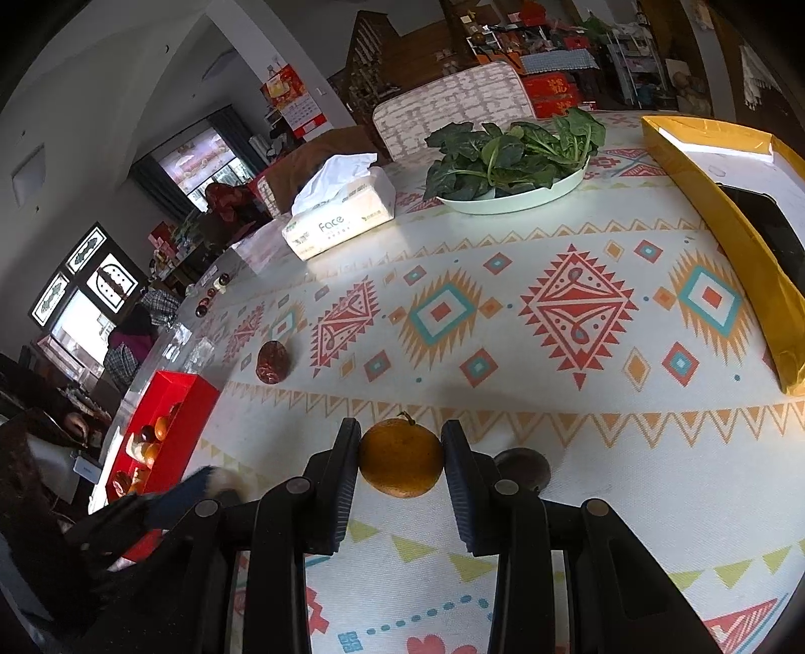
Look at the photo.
Which side should I shove the dark round fruit at pixel (524, 468) from, left or right, so it slides out of the frame across the more distant side edge? right
If the picture were mirrored horizontally, on which side of the small orange at pixel (401, 461) would the dark round fruit at pixel (524, 468) show up, right or left? left
